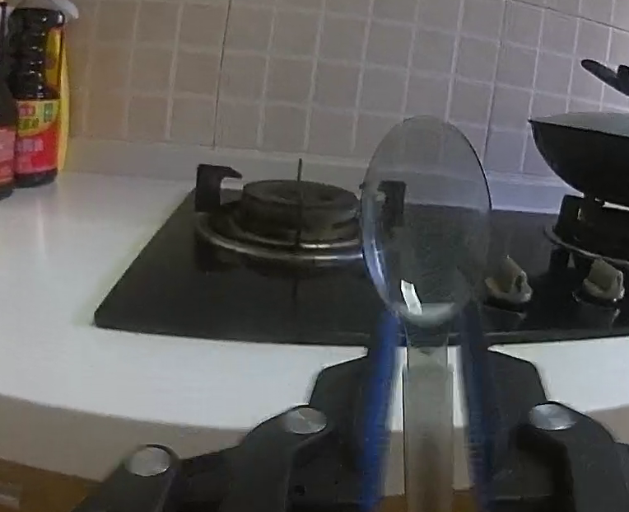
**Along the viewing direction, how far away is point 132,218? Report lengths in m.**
about 0.560 metres

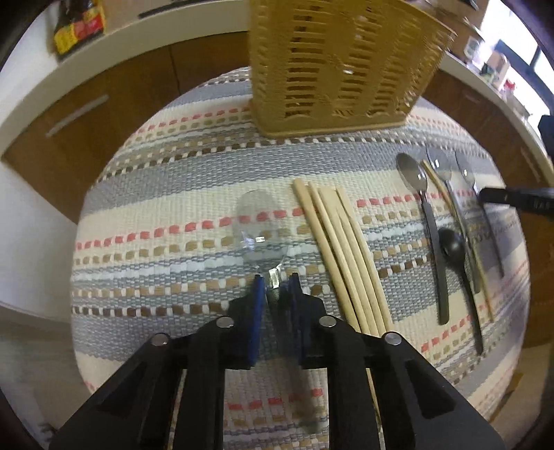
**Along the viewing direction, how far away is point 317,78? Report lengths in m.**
about 0.128 metres

